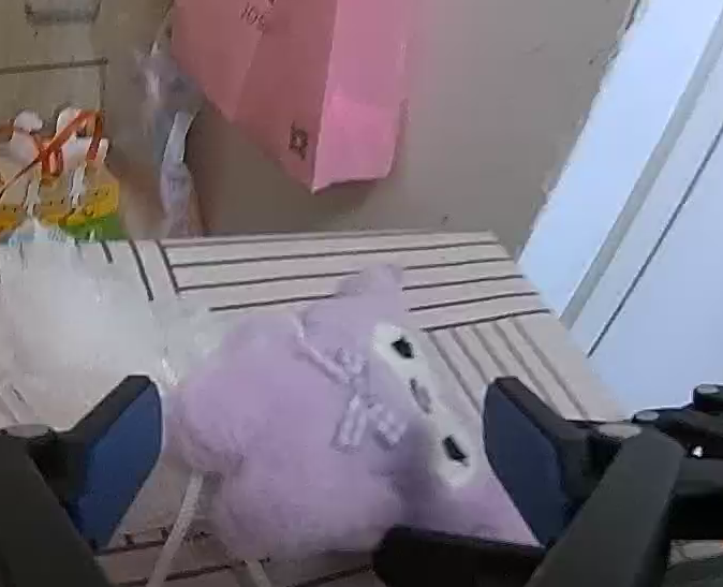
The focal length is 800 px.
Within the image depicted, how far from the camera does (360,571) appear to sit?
0.693ft

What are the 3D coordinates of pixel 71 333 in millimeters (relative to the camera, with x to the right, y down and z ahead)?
(-66, 10, 175)

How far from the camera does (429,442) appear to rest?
0.658ft

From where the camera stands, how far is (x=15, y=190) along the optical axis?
3.021ft

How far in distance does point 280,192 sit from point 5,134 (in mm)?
407

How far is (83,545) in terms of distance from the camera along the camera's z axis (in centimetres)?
7.7

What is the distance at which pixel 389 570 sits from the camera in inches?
7.45

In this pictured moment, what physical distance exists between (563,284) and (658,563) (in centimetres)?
56.0

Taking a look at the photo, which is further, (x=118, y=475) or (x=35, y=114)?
(x=35, y=114)

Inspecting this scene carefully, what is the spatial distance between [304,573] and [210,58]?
0.65 metres

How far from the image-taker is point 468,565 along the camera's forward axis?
6.97 inches

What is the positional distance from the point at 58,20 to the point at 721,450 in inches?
37.35

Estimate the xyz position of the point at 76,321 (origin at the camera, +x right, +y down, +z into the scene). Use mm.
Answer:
(-65, 7, 176)

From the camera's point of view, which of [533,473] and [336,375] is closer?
[533,473]

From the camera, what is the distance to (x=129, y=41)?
975mm

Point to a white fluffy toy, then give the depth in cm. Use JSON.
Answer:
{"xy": [61, 327], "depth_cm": 17.4}

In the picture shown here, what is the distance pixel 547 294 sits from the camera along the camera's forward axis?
0.62 m

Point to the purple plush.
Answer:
(318, 456)

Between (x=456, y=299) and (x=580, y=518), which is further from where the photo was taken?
(x=456, y=299)
